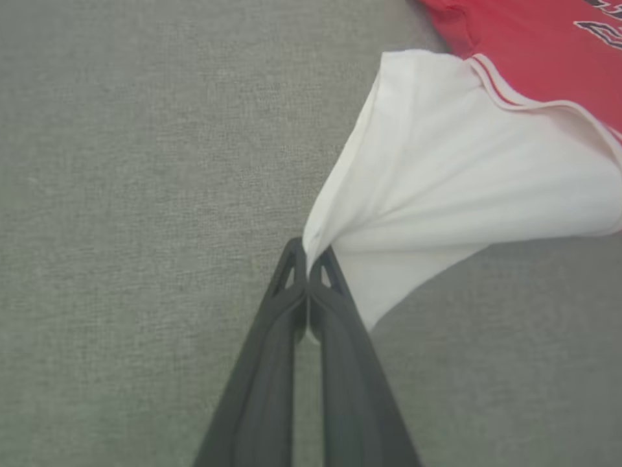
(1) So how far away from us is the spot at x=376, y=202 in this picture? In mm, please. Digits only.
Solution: 128
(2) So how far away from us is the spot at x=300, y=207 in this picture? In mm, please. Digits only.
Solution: 168
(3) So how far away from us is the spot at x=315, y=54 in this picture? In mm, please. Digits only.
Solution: 206
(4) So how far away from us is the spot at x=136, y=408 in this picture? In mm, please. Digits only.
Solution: 143
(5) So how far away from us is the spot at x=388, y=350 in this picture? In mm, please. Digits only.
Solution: 151
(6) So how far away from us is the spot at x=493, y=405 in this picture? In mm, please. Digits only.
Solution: 147
